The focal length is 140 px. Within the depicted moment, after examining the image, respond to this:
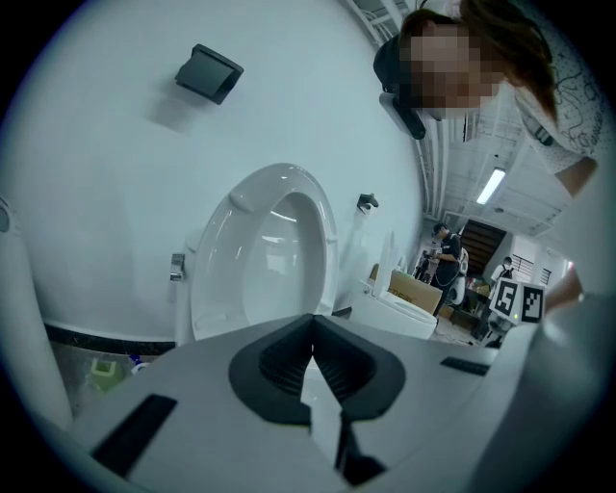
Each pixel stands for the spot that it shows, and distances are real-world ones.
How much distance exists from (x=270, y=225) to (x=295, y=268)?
0.128 meters

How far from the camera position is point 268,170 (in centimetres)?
24.6

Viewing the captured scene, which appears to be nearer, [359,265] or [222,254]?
[222,254]

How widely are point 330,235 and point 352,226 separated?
73.1 cm

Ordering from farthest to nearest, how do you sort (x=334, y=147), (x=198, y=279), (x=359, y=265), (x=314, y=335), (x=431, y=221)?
(x=431, y=221) > (x=359, y=265) > (x=334, y=147) > (x=198, y=279) > (x=314, y=335)

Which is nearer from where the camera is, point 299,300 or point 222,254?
point 222,254

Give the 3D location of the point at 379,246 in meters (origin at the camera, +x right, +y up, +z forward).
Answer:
(0.823, -0.003, 1.609)

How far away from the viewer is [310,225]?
1.188ft

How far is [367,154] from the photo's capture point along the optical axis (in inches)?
36.40

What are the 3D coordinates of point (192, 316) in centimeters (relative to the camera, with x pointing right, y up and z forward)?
(-16.2, -9.8, 15.8)

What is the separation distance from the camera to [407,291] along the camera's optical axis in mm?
1366

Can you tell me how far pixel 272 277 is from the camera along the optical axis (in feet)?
1.048

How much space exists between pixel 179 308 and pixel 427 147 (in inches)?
118.78

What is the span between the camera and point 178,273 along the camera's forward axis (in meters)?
0.192

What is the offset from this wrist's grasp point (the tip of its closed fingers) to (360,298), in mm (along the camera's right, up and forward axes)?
(378, -345, 926)

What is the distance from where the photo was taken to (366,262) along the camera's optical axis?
57.65 inches

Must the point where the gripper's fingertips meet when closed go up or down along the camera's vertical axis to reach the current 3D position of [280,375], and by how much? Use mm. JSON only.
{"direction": "down", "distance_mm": 19}

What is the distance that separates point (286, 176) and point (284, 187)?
24 mm

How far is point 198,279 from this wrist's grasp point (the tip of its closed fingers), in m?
0.171

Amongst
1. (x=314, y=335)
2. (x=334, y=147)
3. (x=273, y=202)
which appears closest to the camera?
(x=314, y=335)

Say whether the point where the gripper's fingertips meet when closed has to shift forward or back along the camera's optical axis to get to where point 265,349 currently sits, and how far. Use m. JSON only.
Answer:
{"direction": "back", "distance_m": 0.052}

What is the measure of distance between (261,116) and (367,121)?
830 millimetres

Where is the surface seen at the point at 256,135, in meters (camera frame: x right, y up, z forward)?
(-0.192, 0.401, 0.433)

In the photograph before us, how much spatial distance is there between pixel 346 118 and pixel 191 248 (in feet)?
3.266

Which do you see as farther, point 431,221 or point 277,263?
point 431,221

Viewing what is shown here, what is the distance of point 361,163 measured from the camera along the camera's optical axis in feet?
2.978

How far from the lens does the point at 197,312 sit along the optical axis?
161 mm
